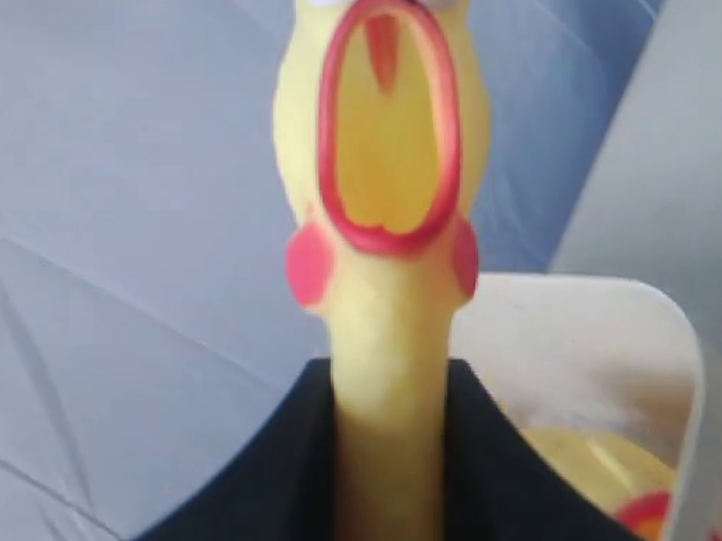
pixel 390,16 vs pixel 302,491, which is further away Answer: Pixel 390,16
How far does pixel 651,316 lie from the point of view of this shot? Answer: 29.3 cm
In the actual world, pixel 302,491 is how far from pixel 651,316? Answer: 25.0 cm
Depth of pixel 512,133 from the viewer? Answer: 71.5 cm
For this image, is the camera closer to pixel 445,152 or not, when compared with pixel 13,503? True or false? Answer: True
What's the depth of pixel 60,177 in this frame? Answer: 51.1 cm
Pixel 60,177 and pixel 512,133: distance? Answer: 43.6 cm
